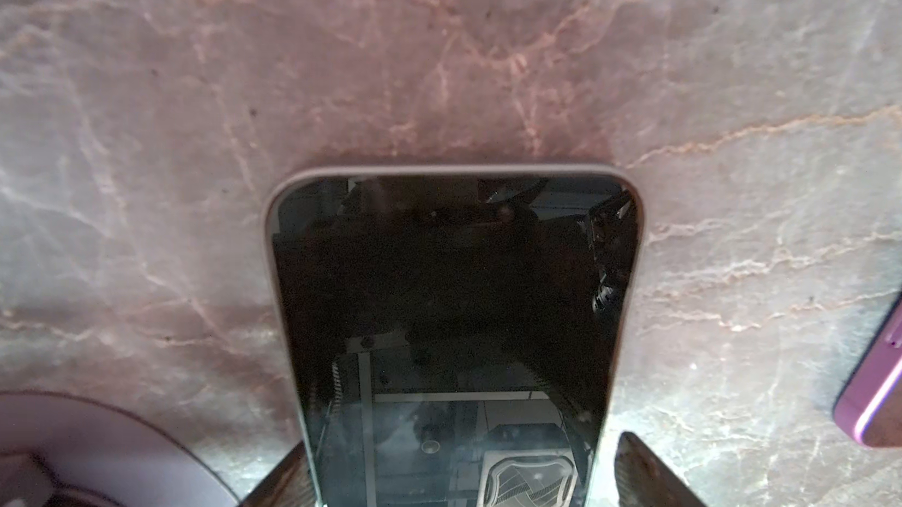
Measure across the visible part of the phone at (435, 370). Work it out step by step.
Physical size ~ 7.1 cm
Edge pixels: (293, 370), (612, 370)
Size in pixels = 612 - 293 = 319 px
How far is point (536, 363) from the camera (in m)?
0.08
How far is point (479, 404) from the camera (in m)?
0.09
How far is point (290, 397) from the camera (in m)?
0.09
